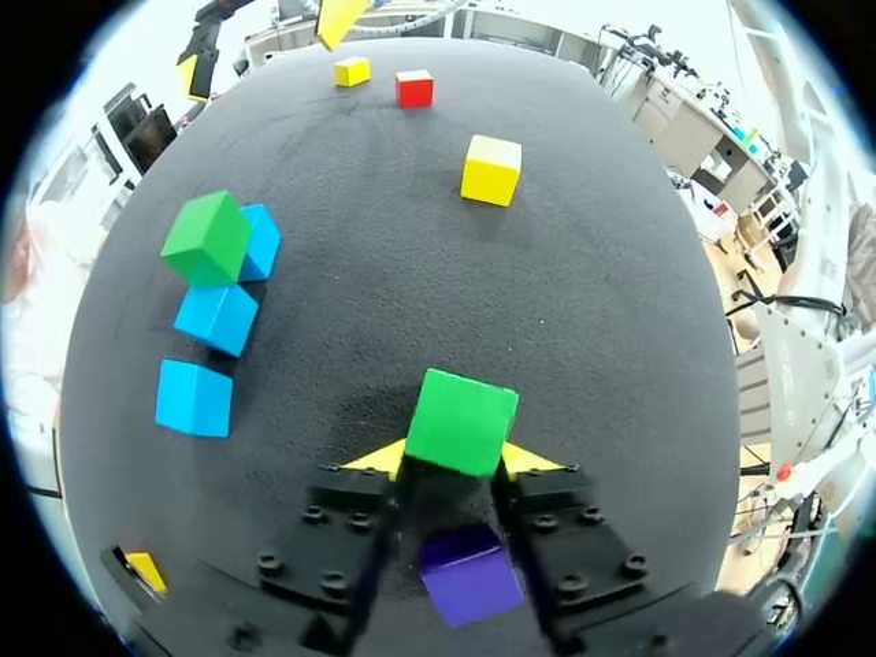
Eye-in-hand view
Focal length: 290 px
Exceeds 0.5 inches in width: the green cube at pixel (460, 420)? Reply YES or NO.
YES

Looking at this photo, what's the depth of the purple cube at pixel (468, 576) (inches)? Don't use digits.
Three inches

